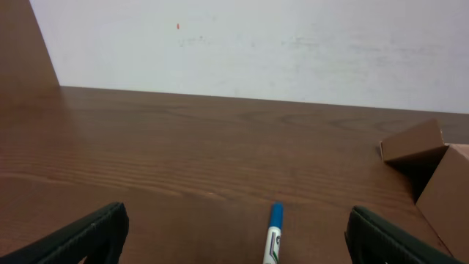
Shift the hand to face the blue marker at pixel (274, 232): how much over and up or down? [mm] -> right: 43 millimetres, then down: 146 millimetres
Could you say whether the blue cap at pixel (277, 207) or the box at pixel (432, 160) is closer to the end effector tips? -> the blue cap
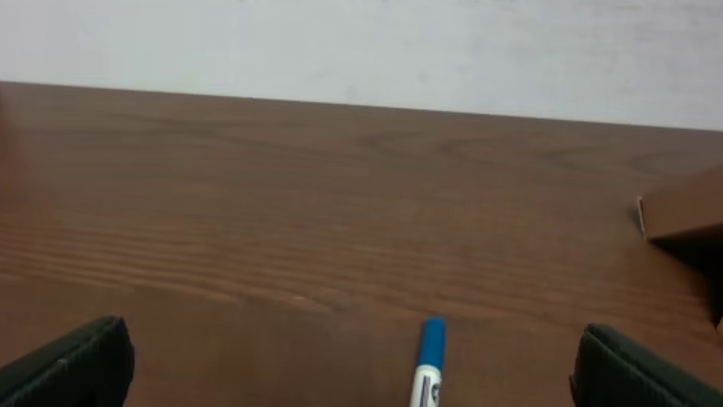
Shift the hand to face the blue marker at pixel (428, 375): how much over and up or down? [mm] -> right: 44 millimetres, then down: 146 millimetres
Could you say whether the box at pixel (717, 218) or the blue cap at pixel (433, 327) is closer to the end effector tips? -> the blue cap
